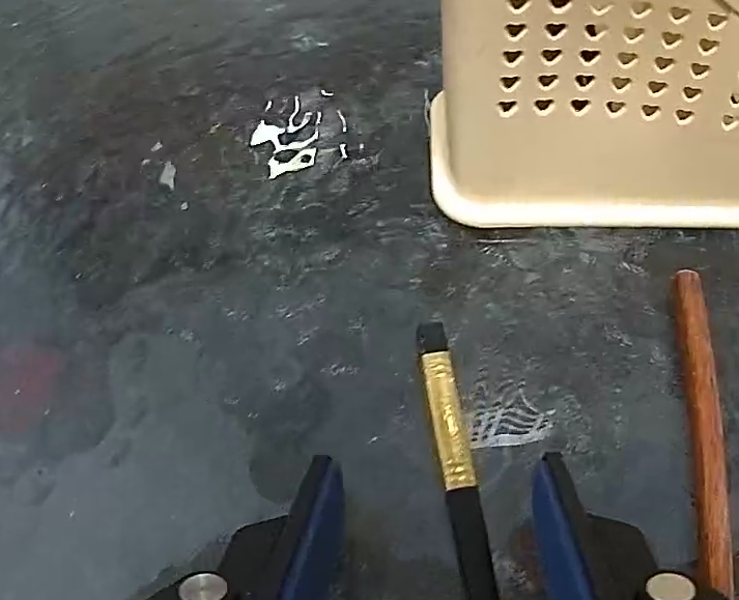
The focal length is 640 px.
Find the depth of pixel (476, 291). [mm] 160mm
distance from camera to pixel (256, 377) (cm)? 15.1cm
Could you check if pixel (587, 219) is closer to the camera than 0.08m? no
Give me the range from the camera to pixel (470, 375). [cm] 14.6cm
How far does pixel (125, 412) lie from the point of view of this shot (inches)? 5.8in
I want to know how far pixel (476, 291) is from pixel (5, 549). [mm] 136mm
